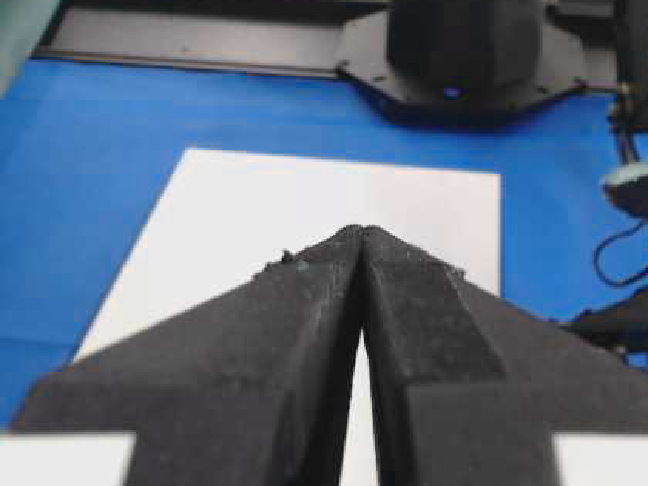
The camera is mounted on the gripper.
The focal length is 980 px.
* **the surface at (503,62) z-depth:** 747 millimetres
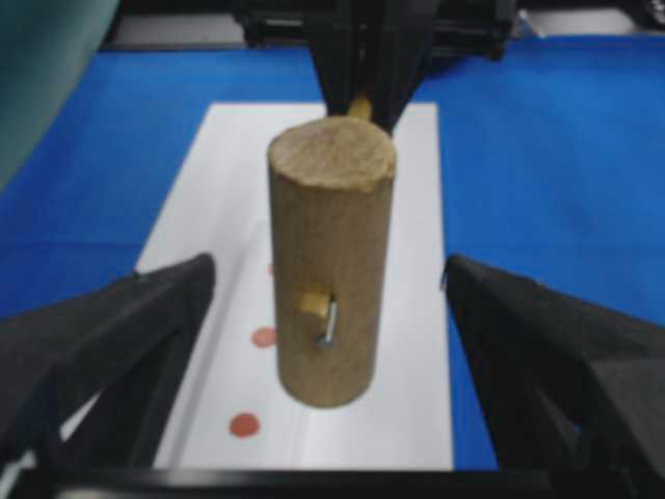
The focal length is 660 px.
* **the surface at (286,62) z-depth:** 728 millimetres
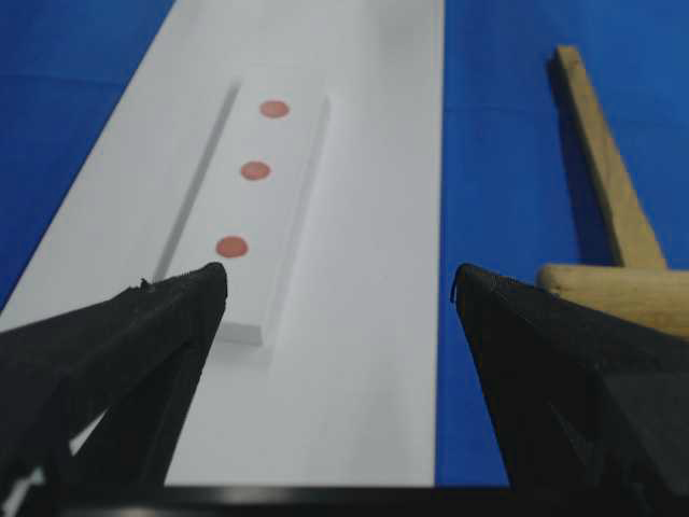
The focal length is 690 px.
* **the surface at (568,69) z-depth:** 515 millimetres
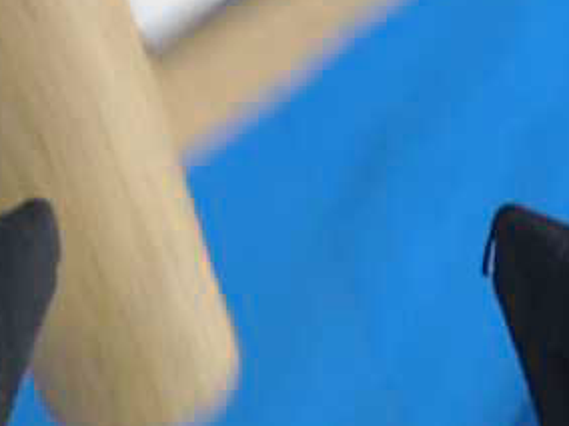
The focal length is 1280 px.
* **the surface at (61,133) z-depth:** 184 millimetres
